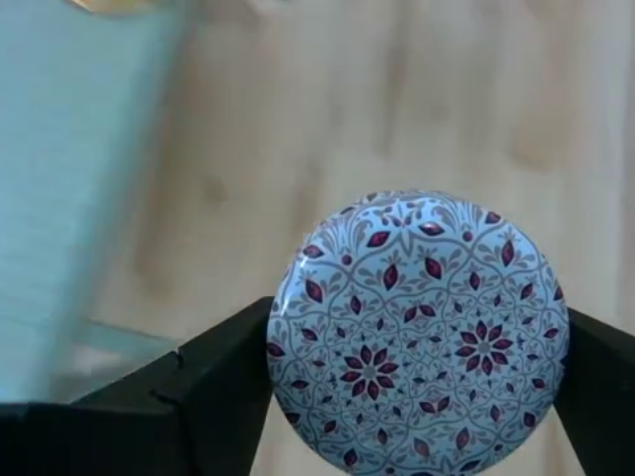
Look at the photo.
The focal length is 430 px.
| distance from fingertips to the patterned cup at (421, 328) | 1 inch |
